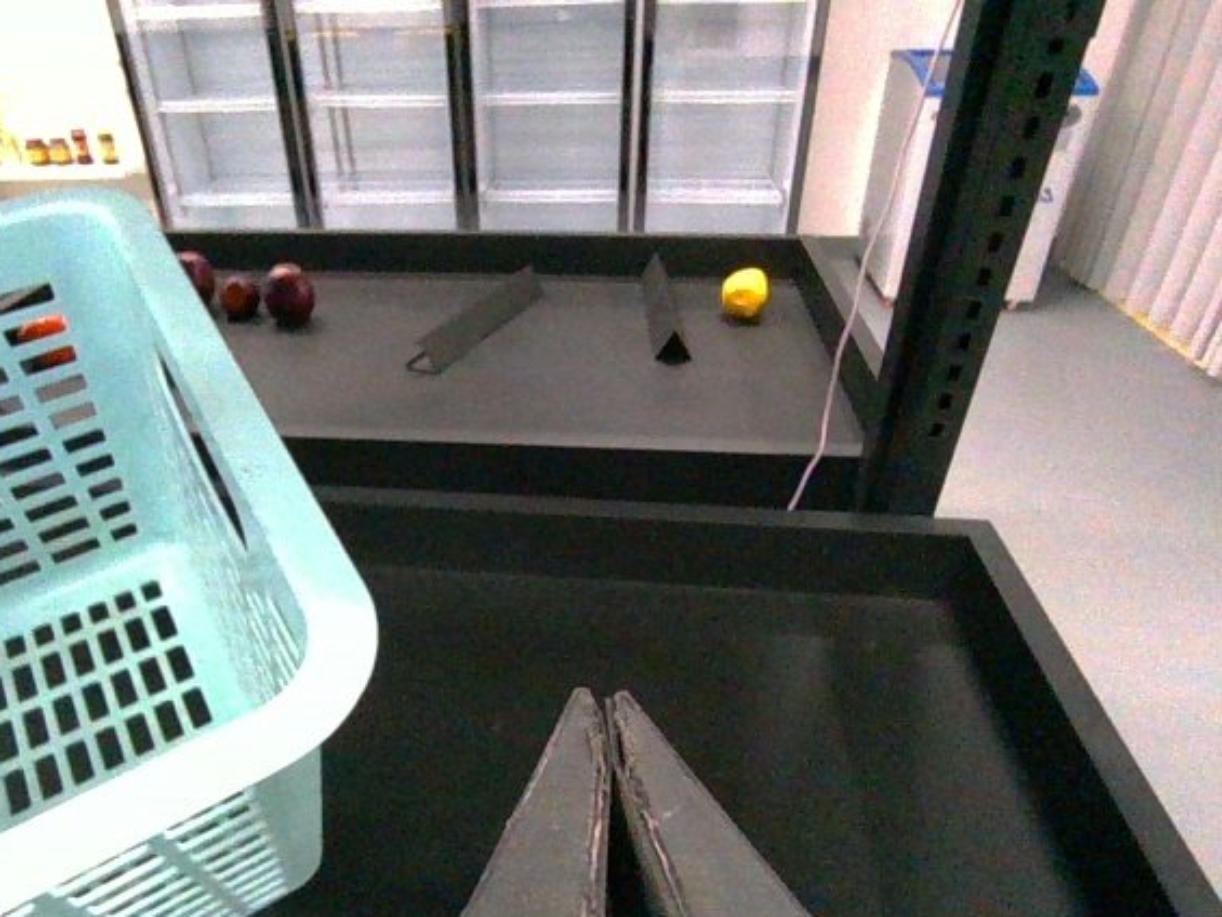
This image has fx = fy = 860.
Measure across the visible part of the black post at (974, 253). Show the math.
Actual size: about 7.5 cm
Edges: (915, 233), (1013, 266)
Size in pixels = sqrt((1013 - 915)^2 + (266 - 233)^2) = 103 px
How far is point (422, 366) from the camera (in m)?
1.18
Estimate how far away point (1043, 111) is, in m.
0.58
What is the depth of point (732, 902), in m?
0.07
